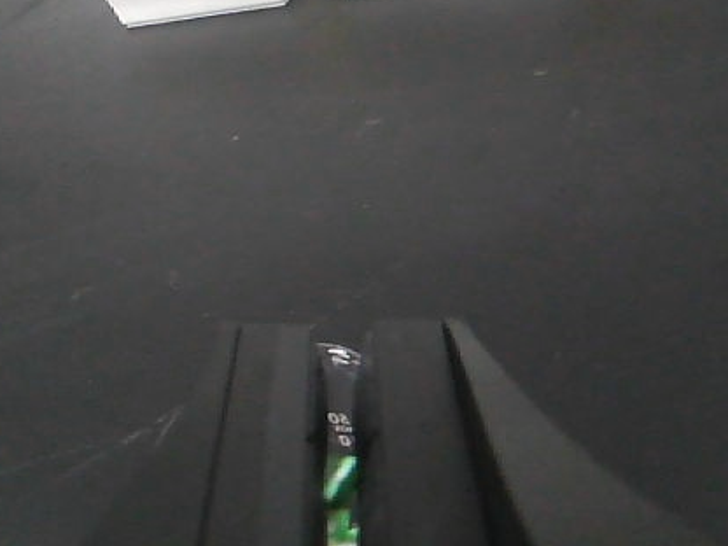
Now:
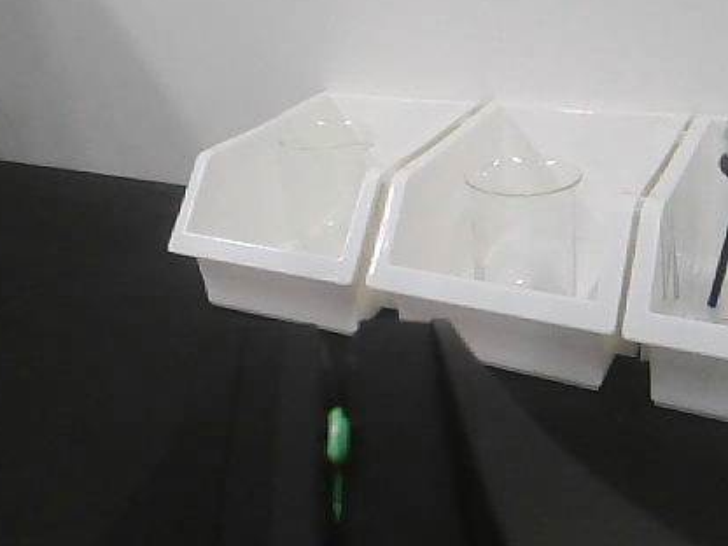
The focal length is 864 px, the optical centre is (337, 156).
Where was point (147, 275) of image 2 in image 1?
[60, 23]
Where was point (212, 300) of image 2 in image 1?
[126, 22]
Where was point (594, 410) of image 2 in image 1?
out of view
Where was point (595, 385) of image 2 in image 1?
out of view
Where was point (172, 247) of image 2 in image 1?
out of view
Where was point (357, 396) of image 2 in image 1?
on the gripper
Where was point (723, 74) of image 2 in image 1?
out of view
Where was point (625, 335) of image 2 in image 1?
out of view
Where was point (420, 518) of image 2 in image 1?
on the gripper
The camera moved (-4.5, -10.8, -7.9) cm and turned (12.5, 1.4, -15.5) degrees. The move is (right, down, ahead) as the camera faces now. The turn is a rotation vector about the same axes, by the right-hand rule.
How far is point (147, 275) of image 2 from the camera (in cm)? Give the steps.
Same point in image 1: (60, 23)
Lens distortion: small
With the camera's turn undone = (60, 23) rotated by (-12.5, -1.4, 15.5) degrees = (62, 139)
Shift in y = 139 - 275 = -136 px
Pixels from centre = 139 - 156 = -17 px
Depth = (focal length × move down - pixels from centre × move ahead) / shift = (864 × (-10.8) - (-17) × (-7.9)) / (-136) = (-9331.2 - 134.3) / (-136) = -9465.5 / (-136) = 69.6 cm
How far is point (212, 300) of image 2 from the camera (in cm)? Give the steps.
Same point in image 1: (126, 22)
Lens distortion: small
With the camera's turn undone = (126, 22) rotated by (-12.5, -1.4, 15.5) degrees = (125, 155)
Shift in y = 155 - 300 = -145 px
Pixels from centre = 155 - 156 = -1 px
Depth = (focal length × move down - pixels from centre × move ahead) / shift = (864 × (-10.8) - (-1) × (-7.9)) / (-145) = (-9331.2 - 7.9) / (-145) = -9339.1 / (-145) = 64.4 cm
